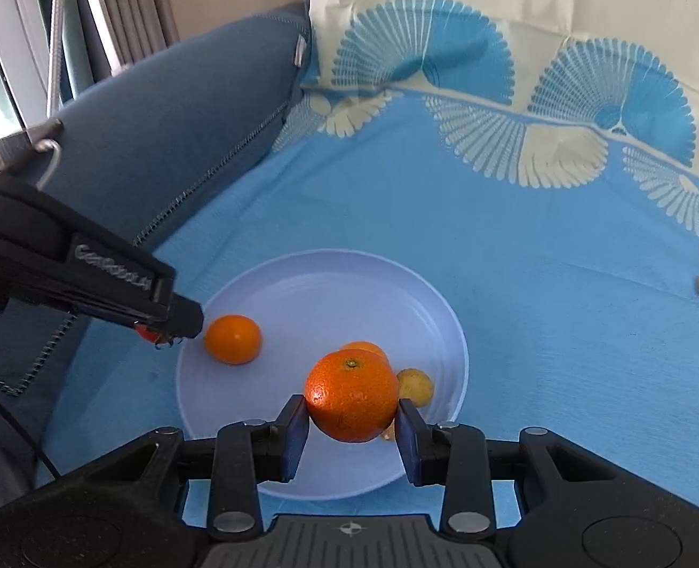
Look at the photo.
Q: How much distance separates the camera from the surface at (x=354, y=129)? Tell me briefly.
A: I'd estimate 476 millimeters.
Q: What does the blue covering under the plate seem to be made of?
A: Fabric
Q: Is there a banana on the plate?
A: No, there isn't.
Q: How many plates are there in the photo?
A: There is one plate.
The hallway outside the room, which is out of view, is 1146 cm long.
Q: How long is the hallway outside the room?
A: 1146 cm
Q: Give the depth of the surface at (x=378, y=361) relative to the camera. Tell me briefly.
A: The depth is 138 millimeters.
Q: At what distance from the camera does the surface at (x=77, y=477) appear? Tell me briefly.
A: 59 millimeters.
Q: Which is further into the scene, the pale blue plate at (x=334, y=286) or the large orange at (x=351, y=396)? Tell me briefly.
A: The pale blue plate, it's more distant.
